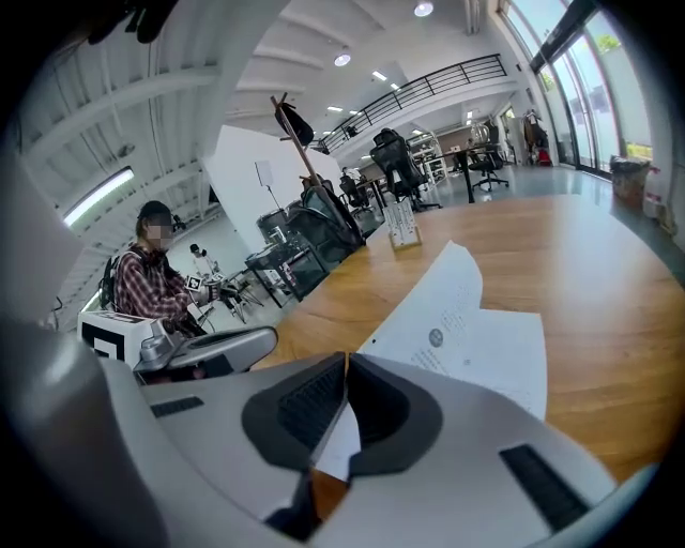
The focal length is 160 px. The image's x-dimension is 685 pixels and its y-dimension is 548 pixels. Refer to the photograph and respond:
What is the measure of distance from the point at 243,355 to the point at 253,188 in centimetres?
340.9

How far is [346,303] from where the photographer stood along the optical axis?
0.402 meters

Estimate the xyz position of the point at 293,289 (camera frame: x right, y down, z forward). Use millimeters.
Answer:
(-526, 134, 1564)

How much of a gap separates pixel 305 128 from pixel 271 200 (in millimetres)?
2547

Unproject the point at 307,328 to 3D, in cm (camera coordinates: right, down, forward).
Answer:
(-9.6, 12.8, 38.3)

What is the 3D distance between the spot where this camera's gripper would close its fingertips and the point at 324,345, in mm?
224

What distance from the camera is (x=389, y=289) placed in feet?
1.230

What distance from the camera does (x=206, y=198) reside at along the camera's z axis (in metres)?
2.979

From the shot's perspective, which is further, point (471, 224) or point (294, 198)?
point (294, 198)

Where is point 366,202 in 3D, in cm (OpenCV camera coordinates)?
(51.0, -187.3, 390.1)

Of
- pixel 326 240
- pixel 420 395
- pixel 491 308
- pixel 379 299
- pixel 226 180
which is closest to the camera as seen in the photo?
pixel 420 395

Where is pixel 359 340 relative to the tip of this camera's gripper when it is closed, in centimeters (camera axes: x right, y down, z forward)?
(3.0, 6.6, 17.7)

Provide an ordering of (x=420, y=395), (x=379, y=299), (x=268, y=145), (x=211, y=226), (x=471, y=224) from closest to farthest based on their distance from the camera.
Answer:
(x=420, y=395), (x=379, y=299), (x=471, y=224), (x=268, y=145), (x=211, y=226)

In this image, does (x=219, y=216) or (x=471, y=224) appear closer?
(x=471, y=224)

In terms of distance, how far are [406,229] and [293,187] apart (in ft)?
11.824

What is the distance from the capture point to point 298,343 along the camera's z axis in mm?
350

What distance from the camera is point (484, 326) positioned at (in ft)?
0.560

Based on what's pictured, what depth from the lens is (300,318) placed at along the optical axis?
433 millimetres

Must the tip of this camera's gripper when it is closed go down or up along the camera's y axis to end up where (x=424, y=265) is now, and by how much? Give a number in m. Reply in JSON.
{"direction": "up", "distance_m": 0.079}

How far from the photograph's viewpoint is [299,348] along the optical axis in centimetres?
33.3

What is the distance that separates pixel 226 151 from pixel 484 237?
12.246 feet

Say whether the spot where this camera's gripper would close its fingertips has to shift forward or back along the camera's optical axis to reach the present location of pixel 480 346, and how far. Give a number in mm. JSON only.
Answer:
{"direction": "forward", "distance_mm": 49}

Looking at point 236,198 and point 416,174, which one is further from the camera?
point 236,198

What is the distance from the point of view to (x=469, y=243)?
371 millimetres

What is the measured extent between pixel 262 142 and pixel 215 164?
4.323 feet

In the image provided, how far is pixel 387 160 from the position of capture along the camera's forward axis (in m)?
1.719

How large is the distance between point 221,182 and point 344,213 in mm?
2721
